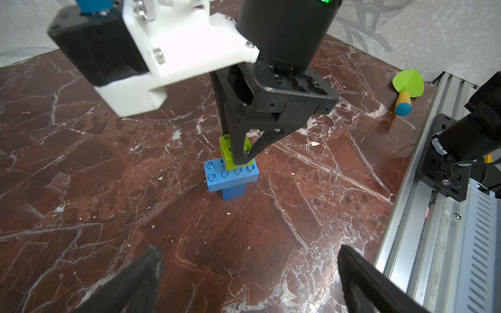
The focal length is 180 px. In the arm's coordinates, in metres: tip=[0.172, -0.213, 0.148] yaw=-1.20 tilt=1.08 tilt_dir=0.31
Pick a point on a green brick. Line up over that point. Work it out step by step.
Green brick: at (225, 146)
Where the gripper would land: (238, 271)
Gap right in the image ≈ -0.022 m
Gap up in the image ≈ 0.104 m
Image right, in the arm's axes = (cos(yaw), sin(yaw)) = (cos(-1.20), sin(-1.20)) = (0.362, -0.932)
Image up, in the arm's axes = (-sin(yaw), cos(yaw)) = (0.932, 0.362)
Move = gap right × image right + gap up × image up = -0.022 × (0.362, -0.932) + 0.104 × (0.932, 0.362) = (0.089, 0.058) m
New position = tip + move = (0.172, -0.213) + (0.089, 0.058) = (0.261, -0.155) m
Length of the move = √(0.089² + 0.058²) = 0.106 m
Lined up before moving (within 0.02 m)? 0.106 ≥ 0.02, so no
